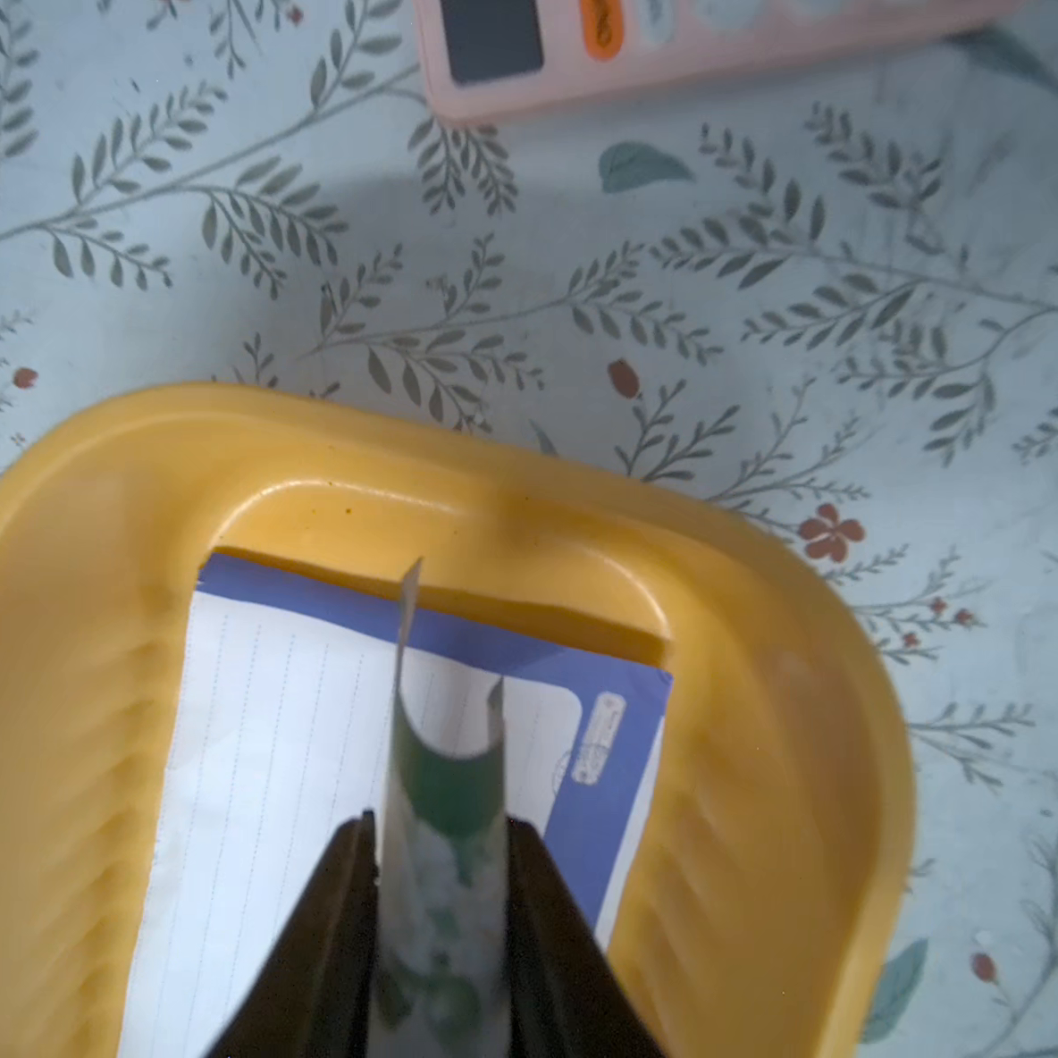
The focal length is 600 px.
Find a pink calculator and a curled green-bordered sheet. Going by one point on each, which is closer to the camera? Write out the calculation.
Pink calculator: at (518, 46), depth: about 13.3 cm
Curled green-bordered sheet: at (441, 988), depth: about 7.2 cm
Depths: 7.2 < 13.3
Answer: curled green-bordered sheet
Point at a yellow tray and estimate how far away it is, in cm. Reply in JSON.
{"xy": [578, 557], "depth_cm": 15.2}
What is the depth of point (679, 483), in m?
0.15
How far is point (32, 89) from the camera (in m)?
0.16
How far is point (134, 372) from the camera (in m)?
0.16
